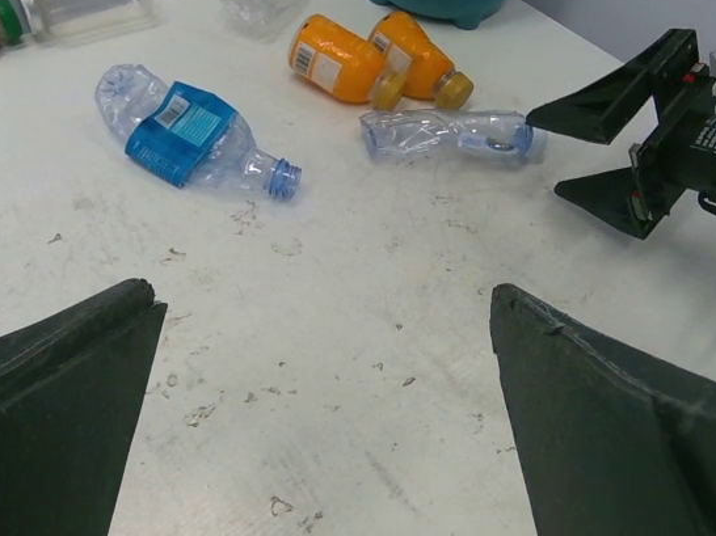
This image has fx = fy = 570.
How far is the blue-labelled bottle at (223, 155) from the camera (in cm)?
52.7
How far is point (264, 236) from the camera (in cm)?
47.6
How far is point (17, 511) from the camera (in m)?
0.09
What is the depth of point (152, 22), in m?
0.64
